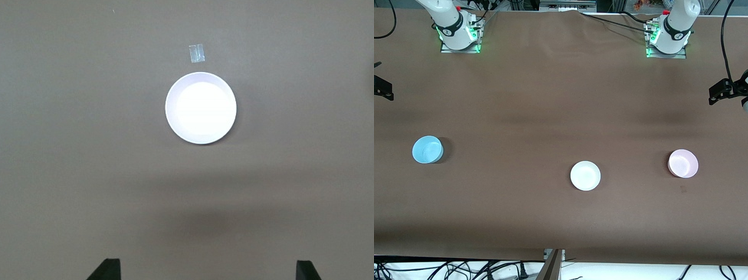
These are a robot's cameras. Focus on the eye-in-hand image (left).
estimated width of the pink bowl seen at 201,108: 12 centimetres
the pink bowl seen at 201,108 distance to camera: 54 centimetres
